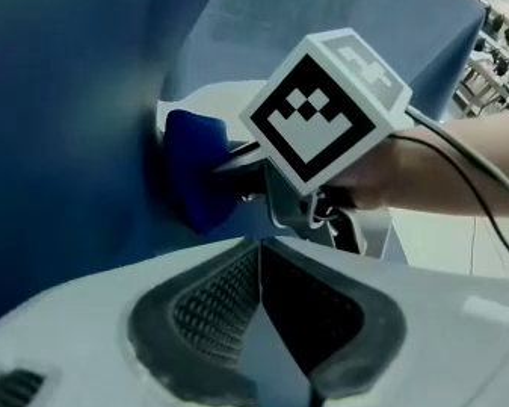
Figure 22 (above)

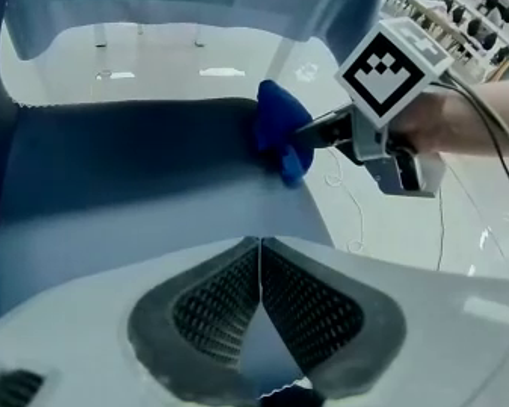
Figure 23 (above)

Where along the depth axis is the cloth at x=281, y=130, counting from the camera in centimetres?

29.0 centimetres

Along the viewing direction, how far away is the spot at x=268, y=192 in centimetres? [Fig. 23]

29.0 centimetres

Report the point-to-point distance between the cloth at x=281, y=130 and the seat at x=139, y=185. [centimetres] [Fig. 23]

18.8 centimetres

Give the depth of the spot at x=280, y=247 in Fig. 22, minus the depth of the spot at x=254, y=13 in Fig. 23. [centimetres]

-18.1 centimetres

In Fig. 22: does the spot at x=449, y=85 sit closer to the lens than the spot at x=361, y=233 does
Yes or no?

No

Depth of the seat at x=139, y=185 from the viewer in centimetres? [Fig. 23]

23.8 centimetres

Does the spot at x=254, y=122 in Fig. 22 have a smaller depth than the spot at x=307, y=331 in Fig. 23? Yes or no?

No

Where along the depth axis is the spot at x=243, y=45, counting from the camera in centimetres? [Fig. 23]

107.2 centimetres

